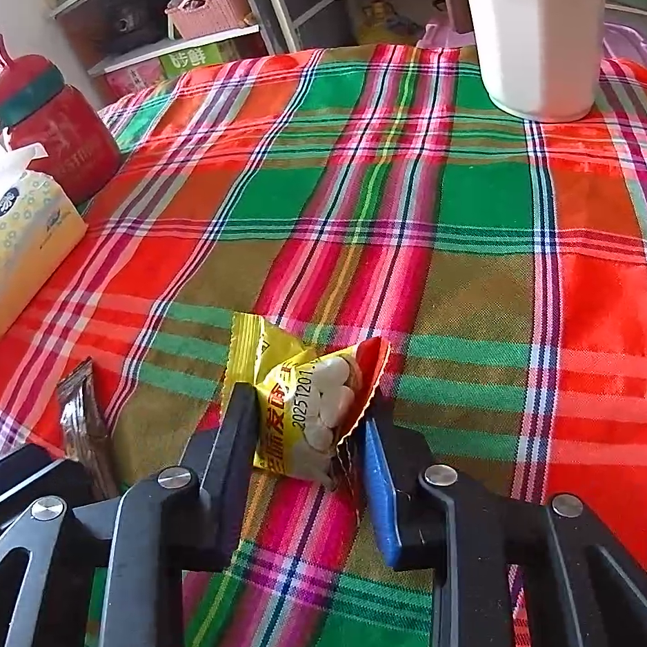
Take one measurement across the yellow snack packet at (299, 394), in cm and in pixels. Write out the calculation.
Actual size ≈ 3.7 cm
Edge pixels: (285, 474), (308, 347)
Size in the image = sqrt((308 - 285)^2 + (474 - 347)^2) = 129 px
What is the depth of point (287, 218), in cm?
20.4
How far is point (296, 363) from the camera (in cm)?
11.6
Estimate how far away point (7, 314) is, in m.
0.219
